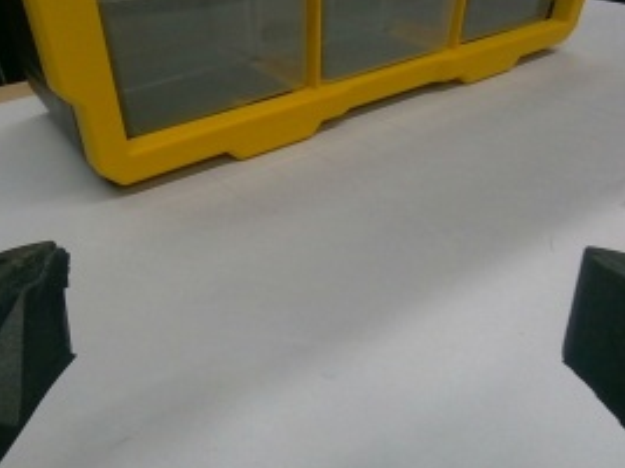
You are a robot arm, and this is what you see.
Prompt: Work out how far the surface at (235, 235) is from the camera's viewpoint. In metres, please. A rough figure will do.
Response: Approx. 0.23 m

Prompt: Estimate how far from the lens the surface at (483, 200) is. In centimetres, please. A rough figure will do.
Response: Approx. 25 cm

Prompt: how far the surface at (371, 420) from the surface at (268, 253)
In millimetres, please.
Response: Approx. 87 mm

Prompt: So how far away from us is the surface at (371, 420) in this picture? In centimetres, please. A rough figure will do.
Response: Approx. 15 cm

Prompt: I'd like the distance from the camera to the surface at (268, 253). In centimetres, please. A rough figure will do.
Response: Approx. 22 cm

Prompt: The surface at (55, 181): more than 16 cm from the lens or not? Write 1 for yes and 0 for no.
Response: 1

